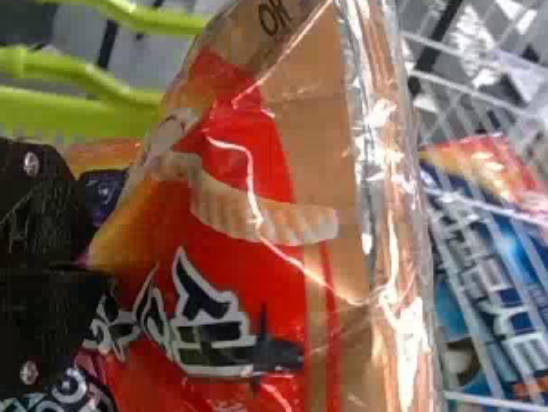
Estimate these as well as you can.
The surface at (528, 152) lies at roughly 60 cm from the camera.
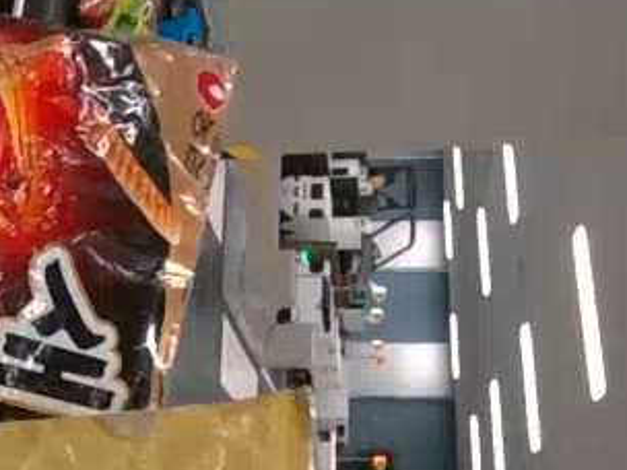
The surface at (500, 52) lies at roughly 200 cm from the camera.
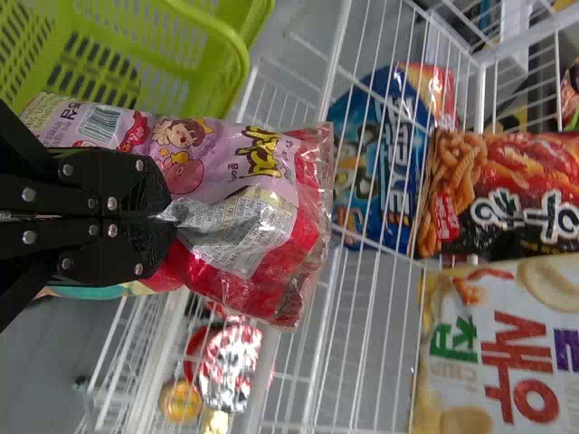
The surface at (186, 210) lies at roughly 18 cm from the camera.
